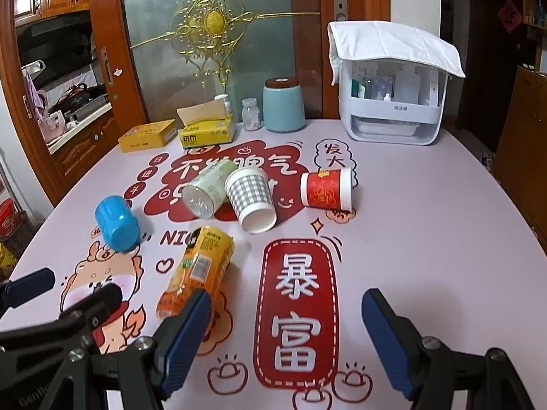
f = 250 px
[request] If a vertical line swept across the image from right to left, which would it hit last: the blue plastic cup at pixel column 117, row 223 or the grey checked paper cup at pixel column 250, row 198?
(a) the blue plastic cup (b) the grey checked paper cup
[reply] a
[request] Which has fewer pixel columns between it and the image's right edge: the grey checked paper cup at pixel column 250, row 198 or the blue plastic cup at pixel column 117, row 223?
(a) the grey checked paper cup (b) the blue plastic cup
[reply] a
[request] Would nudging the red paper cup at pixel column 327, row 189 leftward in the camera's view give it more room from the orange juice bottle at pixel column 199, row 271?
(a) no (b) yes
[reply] a
